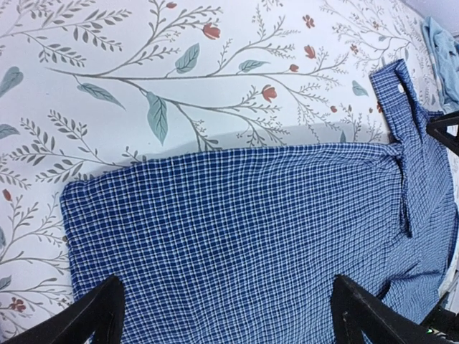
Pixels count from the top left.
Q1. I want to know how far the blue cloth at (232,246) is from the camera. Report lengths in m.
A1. 0.196

